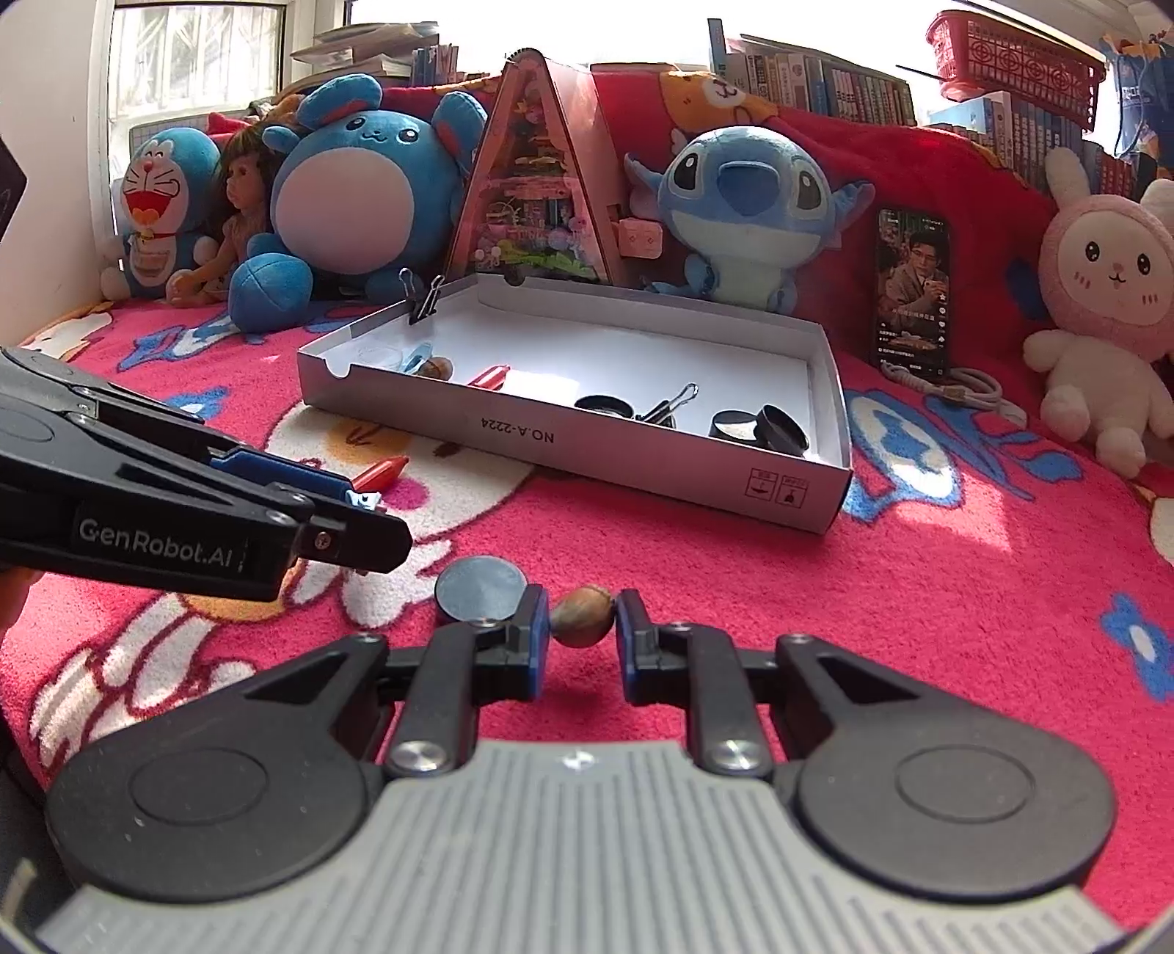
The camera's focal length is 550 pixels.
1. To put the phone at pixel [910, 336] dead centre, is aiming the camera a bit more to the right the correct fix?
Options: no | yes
yes
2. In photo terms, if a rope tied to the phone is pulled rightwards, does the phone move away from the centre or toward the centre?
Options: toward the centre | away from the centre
away from the centre
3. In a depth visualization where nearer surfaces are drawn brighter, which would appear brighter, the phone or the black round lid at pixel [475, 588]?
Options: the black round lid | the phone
the black round lid
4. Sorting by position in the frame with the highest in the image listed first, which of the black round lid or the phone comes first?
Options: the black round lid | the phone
the phone
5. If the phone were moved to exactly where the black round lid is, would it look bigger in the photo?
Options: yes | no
yes
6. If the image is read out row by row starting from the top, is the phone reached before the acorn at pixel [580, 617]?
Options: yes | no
yes
